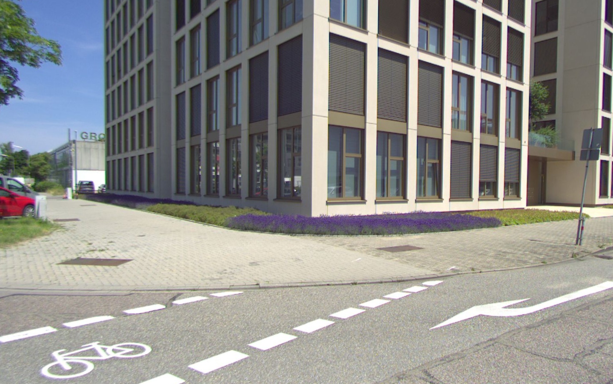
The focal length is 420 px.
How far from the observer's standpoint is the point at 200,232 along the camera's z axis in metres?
13.6

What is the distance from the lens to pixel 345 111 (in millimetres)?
17605

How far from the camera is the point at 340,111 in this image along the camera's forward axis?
682 inches

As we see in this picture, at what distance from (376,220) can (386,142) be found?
6164 millimetres

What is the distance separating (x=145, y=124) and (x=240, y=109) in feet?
57.4

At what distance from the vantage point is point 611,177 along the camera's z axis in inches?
1357

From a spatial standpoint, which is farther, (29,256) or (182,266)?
(29,256)

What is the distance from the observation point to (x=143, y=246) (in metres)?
10.9

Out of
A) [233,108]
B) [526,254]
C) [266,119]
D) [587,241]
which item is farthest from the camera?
[233,108]

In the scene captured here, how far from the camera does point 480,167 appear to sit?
2313 cm

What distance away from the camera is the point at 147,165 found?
117 feet

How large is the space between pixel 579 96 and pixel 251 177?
29.6 m

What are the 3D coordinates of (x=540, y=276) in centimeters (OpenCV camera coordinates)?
(453, 157, 781)

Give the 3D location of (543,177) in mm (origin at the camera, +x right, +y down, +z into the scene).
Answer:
(21369, -1316, 36548)

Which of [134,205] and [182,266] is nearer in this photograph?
[182,266]

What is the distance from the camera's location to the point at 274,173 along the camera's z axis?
1881 centimetres

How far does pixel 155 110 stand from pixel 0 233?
22.6 meters

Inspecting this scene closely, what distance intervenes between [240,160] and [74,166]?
172 ft

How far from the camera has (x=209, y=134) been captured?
81.9ft

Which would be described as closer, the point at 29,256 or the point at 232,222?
the point at 29,256

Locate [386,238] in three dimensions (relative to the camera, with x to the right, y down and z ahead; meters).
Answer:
(2.43, 1.35, 12.52)

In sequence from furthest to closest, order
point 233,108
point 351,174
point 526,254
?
1. point 233,108
2. point 351,174
3. point 526,254

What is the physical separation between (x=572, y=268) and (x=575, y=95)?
3214 centimetres
